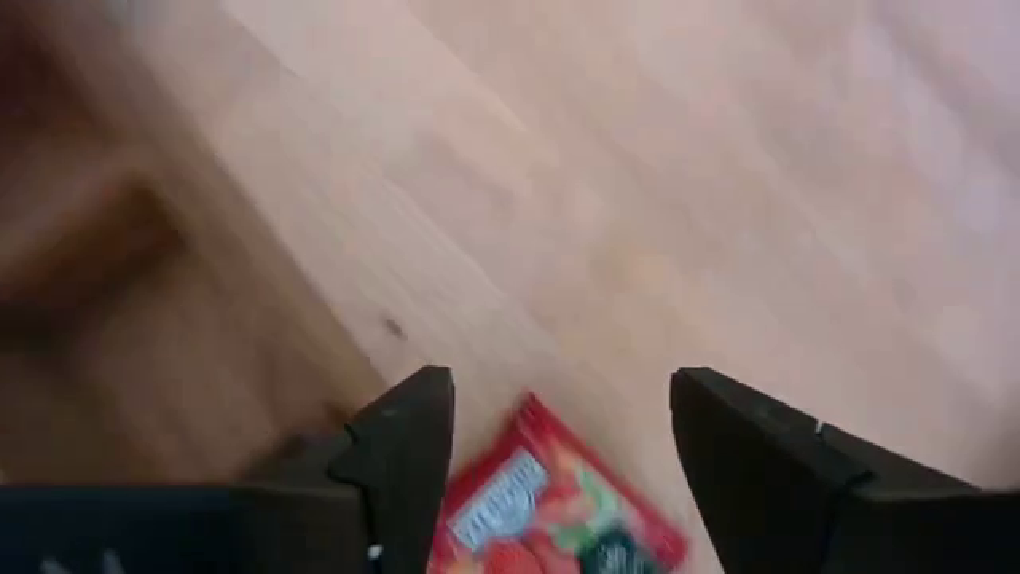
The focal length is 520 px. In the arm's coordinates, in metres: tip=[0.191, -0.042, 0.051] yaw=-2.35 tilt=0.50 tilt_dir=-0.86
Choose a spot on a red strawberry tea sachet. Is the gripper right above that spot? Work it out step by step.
Red strawberry tea sachet: at (544, 515)
Going straight down, the gripper lands at: (537, 371)
Gap right in the picture ≈ 0.002 m
Gap up in the picture ≈ -0.045 m
Picture right, in the arm's axes = (cos(yaw), sin(yaw)) = (cos(-2.35), sin(-2.35)) = (-0.703, -0.711)
Picture up, in the arm's axes = (-sin(yaw), cos(yaw)) = (0.711, -0.703)
Move = gap right × picture right + gap up × picture up = 0.002 × (-0.703, -0.711) + (-0.045) × (0.711, -0.703) = (-0.033, 0.030) m
New position = tip + move = (0.191, -0.042) + (-0.033, 0.030) = (0.158, -0.012) m
Length of the move = √((-0.033)² + 0.030²) = 0.045 m
Lined up (within 0.02 m)? 0.045 ≥ 0.02, so no
